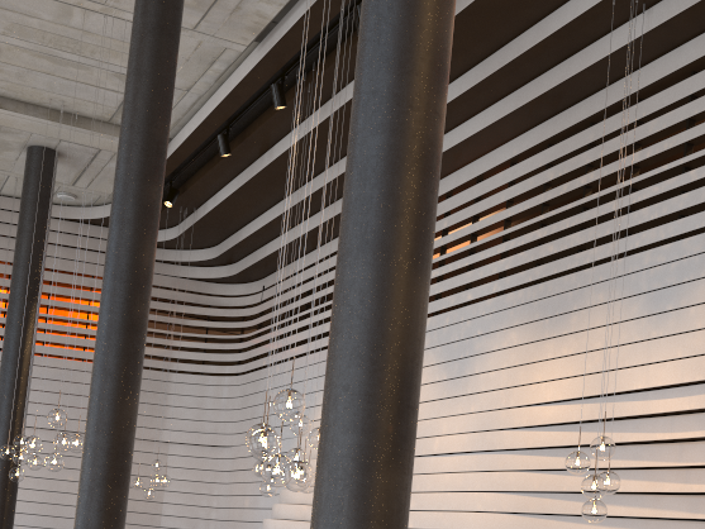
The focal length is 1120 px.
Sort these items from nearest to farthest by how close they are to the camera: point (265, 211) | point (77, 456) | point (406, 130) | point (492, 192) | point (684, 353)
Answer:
point (406, 130) < point (684, 353) < point (492, 192) < point (265, 211) < point (77, 456)

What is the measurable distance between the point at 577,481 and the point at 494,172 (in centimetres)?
341

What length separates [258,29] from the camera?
1032 cm

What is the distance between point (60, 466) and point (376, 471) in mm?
5922

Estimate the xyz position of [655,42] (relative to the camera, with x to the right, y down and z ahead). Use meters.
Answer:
(2.20, -1.58, 8.61)

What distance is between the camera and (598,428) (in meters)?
8.59

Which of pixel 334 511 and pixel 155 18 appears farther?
pixel 155 18

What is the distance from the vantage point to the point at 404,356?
4219 millimetres

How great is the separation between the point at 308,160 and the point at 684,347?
232 inches

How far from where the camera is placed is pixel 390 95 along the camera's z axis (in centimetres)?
445

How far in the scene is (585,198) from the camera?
933 cm

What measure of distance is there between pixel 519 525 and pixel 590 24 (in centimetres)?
399

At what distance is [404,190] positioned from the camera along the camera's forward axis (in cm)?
435

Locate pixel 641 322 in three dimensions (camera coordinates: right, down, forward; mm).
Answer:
(2108, 428, 8280)

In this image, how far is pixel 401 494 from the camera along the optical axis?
13.5 ft

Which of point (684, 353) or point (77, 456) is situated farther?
point (77, 456)

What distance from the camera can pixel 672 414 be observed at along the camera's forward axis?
799cm

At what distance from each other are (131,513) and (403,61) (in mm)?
12749

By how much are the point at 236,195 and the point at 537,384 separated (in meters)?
5.97

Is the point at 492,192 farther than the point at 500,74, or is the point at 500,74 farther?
the point at 492,192

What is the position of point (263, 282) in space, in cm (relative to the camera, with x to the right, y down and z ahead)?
(-130, 28, 1654)

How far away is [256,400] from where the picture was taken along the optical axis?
15.4 m

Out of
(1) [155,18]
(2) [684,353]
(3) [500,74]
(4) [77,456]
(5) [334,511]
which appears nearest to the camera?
(5) [334,511]
